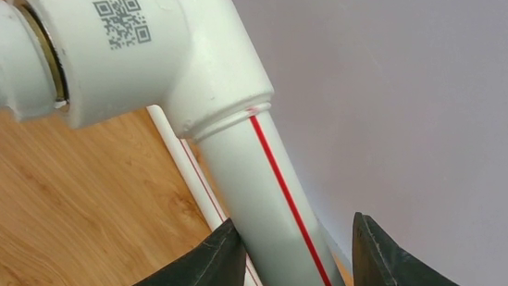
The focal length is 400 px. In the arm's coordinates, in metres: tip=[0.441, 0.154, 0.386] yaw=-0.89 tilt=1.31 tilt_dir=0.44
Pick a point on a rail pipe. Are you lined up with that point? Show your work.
Rail pipe: at (278, 227)
Where the gripper would land if lowered straight down: (56, 285)
Gap right in the picture: about -0.021 m, after correcting for the viewing angle (in raw pixels, the point is right of the landing spot)
Gap up in the picture: about -0.008 m, after correcting for the viewing angle (in raw pixels, the point is above the landing spot)
Picture right, in the arm's axes = (cos(yaw), sin(yaw)) = (cos(-0.89), sin(-0.89)) = (0.629, -0.777)
Picture up, in the arm's axes = (-sin(yaw), cos(yaw)) = (0.777, 0.629)
Move = gap right * picture right + gap up * picture up = -0.021 * (0.629, -0.777) + (-0.008) * (0.777, 0.629) = (-0.019, 0.011) m
New position = tip + move = (0.441, 0.154) + (-0.019, 0.011) = (0.422, 0.165) m
Distance to move = sqrt((-0.019)^2 + 0.011^2) = 0.022 m
Lined up (within 0.02 m)? 0.022 >= 0.02, so no
